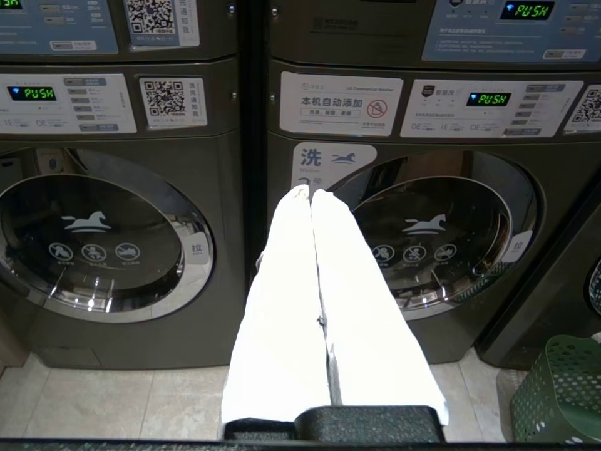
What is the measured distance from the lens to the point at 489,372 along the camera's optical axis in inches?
53.91

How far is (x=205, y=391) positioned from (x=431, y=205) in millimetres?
869

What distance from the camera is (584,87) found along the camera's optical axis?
696 mm

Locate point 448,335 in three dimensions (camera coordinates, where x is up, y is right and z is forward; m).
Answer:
(-0.322, 0.429, 1.233)

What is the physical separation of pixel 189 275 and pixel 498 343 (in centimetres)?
97.0

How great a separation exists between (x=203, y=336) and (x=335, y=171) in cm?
66.0

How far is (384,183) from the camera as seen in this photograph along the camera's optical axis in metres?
0.808

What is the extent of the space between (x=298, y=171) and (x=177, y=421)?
2.821 ft

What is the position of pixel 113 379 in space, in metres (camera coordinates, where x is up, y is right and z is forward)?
(-0.482, -0.590, 1.242)

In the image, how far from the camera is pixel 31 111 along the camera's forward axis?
24.90 inches

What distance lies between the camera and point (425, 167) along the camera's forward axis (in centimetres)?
78.7

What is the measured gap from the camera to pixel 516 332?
49.14 inches

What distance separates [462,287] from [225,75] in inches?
30.56

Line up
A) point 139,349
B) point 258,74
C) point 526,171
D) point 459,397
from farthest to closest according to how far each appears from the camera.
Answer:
point 459,397 → point 139,349 → point 526,171 → point 258,74

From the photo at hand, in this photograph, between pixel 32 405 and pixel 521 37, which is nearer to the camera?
pixel 521 37

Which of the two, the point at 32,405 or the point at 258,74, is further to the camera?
the point at 32,405

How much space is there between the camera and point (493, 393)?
1.318 meters

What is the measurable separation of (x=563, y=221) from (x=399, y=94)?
0.580m

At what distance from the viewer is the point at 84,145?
69.1 centimetres

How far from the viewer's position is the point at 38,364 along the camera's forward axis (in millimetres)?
1254

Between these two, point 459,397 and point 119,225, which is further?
point 459,397

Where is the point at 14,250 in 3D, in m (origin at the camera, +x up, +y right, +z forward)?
(-0.055, -0.641, 0.872)

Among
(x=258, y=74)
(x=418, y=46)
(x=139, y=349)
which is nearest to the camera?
(x=418, y=46)
